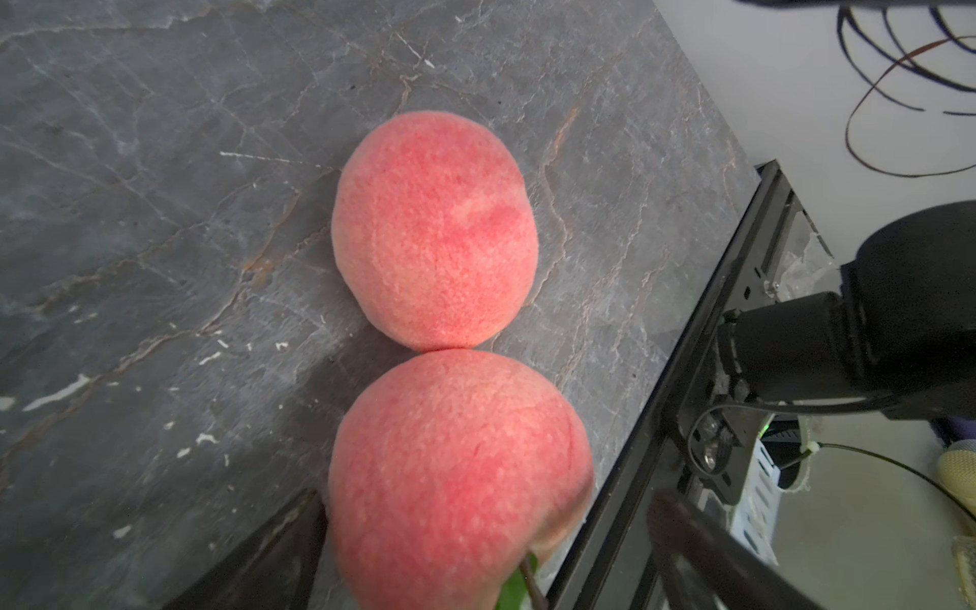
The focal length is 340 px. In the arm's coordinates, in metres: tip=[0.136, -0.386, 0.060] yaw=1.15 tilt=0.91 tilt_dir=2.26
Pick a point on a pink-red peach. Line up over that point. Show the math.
Pink-red peach: pixel (462, 464)
Going straight down, the gripper lands at: (485, 501)
Offset right in the picture ≈ -0.014 m
Offset up in the picture ≈ 0.010 m
Picture right, in the arm's axes = (cos(yaw), sin(yaw)) = (cos(1.15), sin(1.15)) = (0.408, 0.913)
Picture up, in the arm's axes = (-sin(yaw), cos(yaw)) = (-0.913, 0.408)
Move = offset right × picture right + offset up × picture up = -0.014 × (0.408, 0.913) + 0.010 × (-0.913, 0.408) = (-0.015, -0.009) m
New position = tip + move = (0.136, -0.386) + (-0.015, -0.009) = (0.121, -0.395) m
Length of the move = √((-0.015)² + (-0.009)²) = 0.017 m
Lined up before moving (within 0.02 m)? 0.017 < 0.02, so yes
